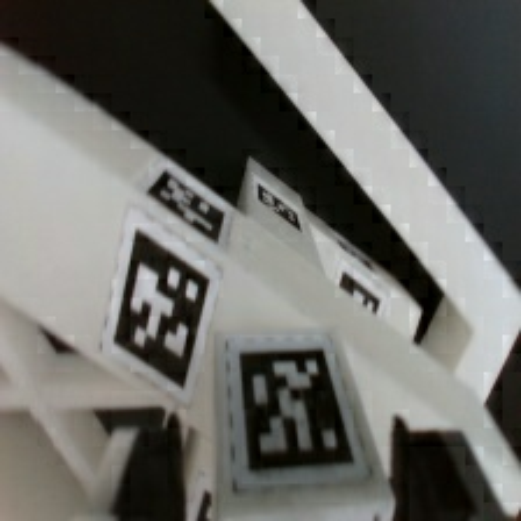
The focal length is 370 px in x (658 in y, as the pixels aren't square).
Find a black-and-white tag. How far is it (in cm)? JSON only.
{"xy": [163, 296], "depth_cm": 9.8}
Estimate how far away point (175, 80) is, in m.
0.184
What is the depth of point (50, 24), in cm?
17.8
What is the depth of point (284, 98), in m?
0.186
